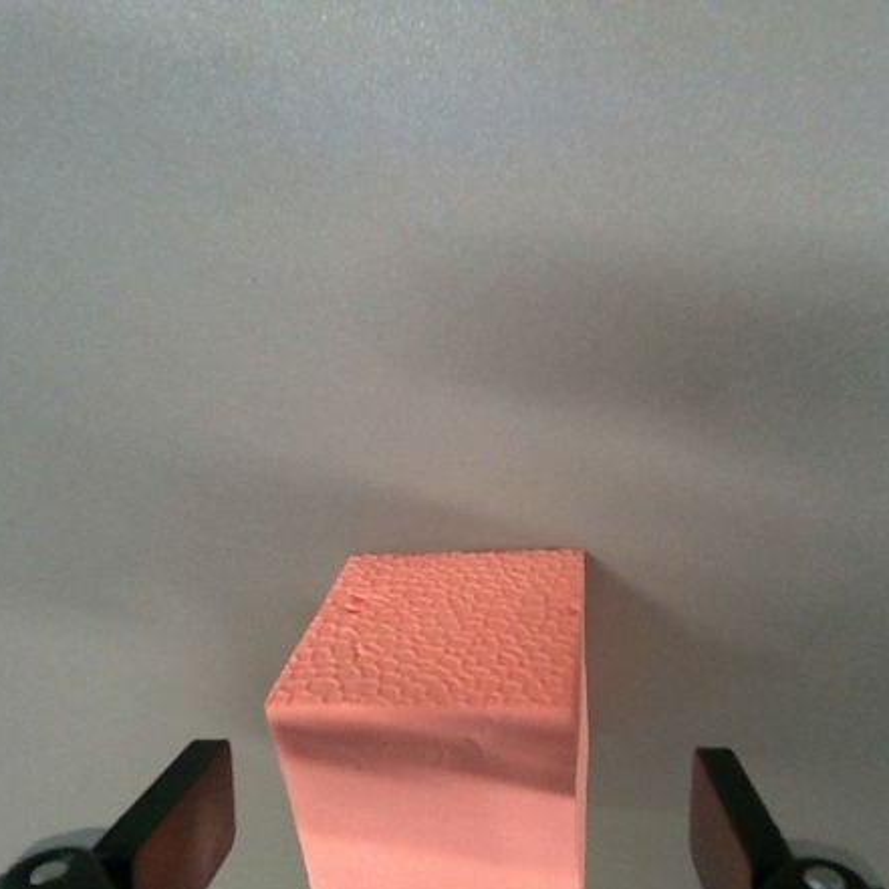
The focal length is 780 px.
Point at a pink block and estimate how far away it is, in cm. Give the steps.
Pixel: (428, 704)
Opposite edges: (275, 742), (585, 742)
Apparent size = 585 - 275 = 310 px
Real size ≈ 6.0 cm
Depth = focal length * real size / apparent size = 780 * 6.0 / 310 = 15.1 cm
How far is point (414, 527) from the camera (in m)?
0.20
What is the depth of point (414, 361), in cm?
17.9
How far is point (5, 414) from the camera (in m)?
0.19
